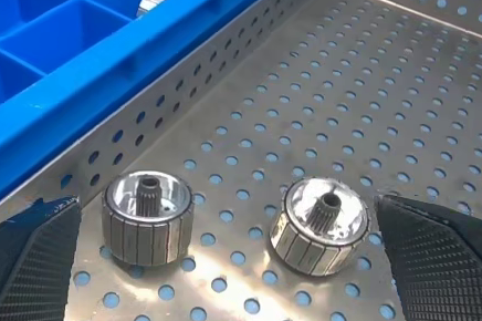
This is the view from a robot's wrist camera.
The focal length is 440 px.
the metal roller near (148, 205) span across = 0.036 m.
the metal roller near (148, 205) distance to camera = 0.171 m.
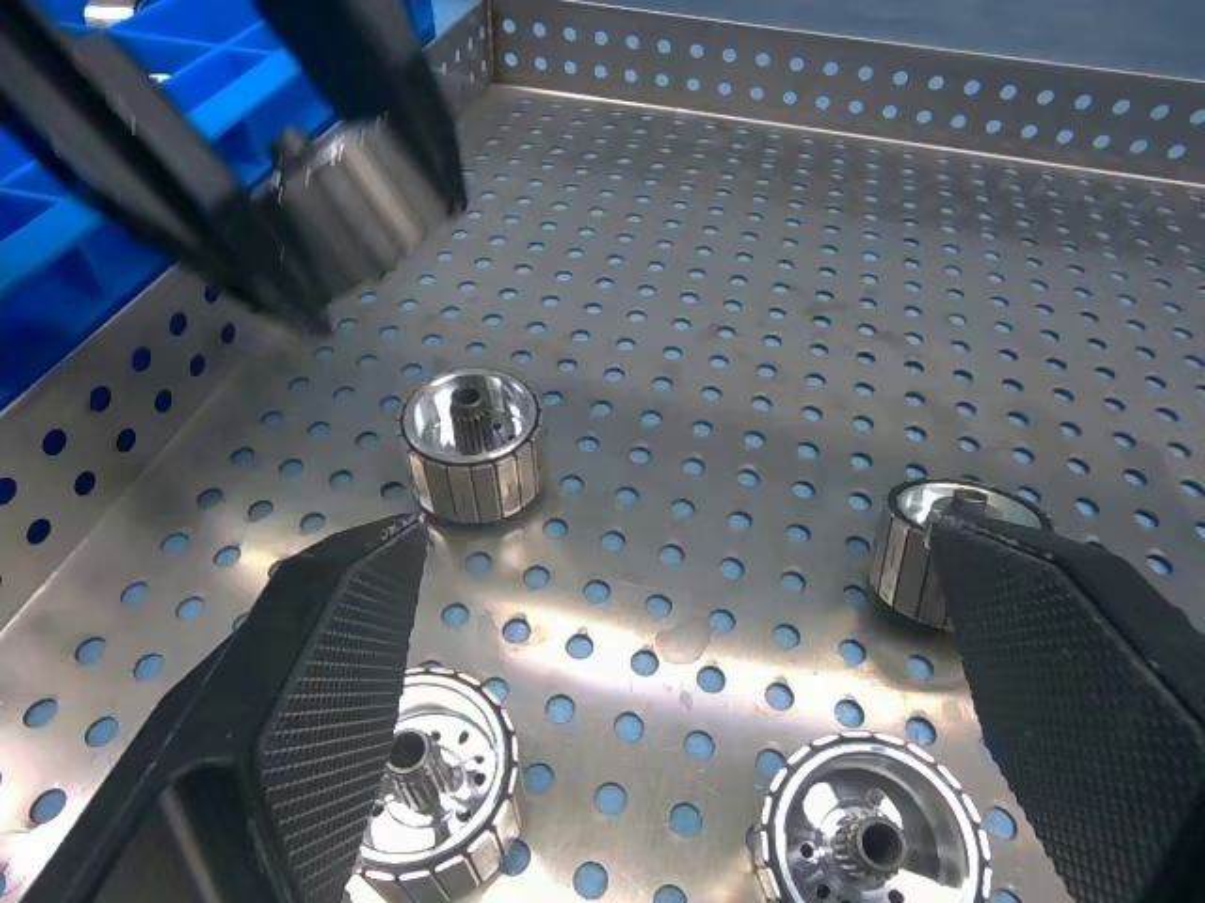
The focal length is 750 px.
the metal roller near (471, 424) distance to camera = 0.188 m.
